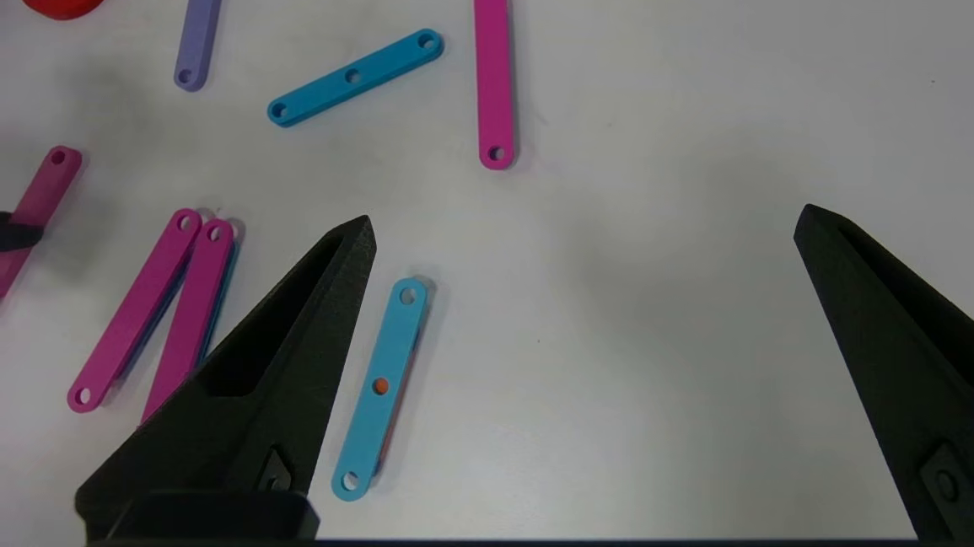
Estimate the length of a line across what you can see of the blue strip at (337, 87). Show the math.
Physical size ≈ 11.9 cm
Edges: (270, 119), (441, 38)
Size in the image = √((441 − 270)² + (119 − 38)²) = 189 px
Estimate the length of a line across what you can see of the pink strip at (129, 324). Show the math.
Physical size ≈ 13.0 cm
Edges: (78, 411), (196, 211)
Size in the image = √((196 − 78)² + (411 − 211)²) = 232 px
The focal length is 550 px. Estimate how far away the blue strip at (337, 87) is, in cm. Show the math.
Distance from the camera = focal length × physical size ÷ size in the image = 550 × 11.9 ÷ 189 = 34.6 cm
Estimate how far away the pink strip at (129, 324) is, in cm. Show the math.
Distance from the camera = focal length × physical size ÷ size in the image = 550 × 13.0 ÷ 232 = 30.8 cm
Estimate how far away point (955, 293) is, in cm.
28.3
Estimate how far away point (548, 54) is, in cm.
33.5
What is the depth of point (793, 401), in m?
0.281
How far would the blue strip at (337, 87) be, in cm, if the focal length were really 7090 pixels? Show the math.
Distance from the camera = focal length × physical size ÷ size in the image = 7090 × 11.9 ÷ 189 = 446.4 cm
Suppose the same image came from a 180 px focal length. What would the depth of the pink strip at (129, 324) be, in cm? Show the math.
Distance from the camera = focal length × physical size ÷ size in the image = 180 × 13.0 ÷ 232 = 10.1 cm
